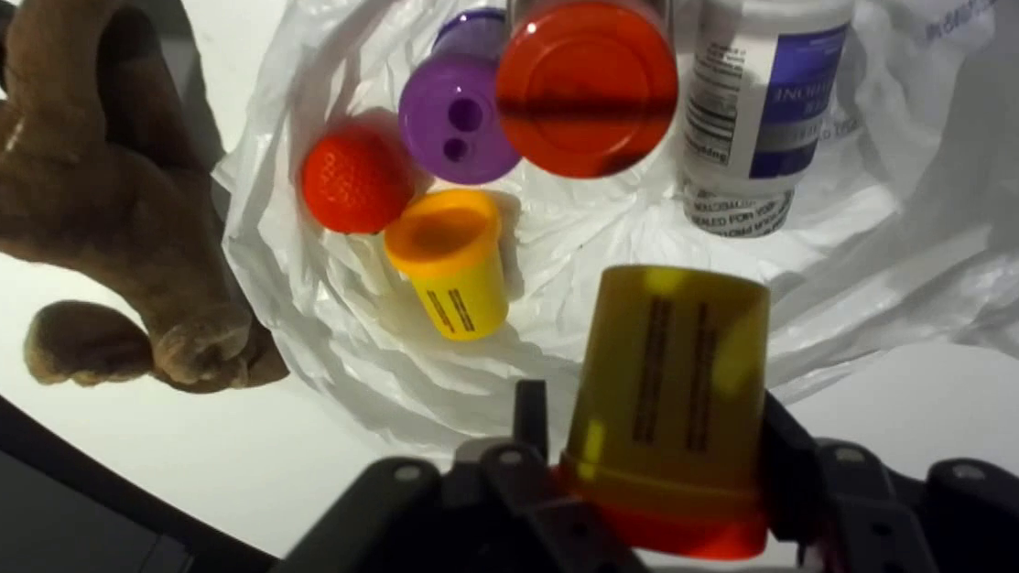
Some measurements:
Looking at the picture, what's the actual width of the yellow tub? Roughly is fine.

Approximately 4 centimeters.

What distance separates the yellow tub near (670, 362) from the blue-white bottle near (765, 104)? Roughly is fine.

Approximately 12 centimeters.

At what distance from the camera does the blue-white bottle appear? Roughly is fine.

Approximately 22 centimeters.

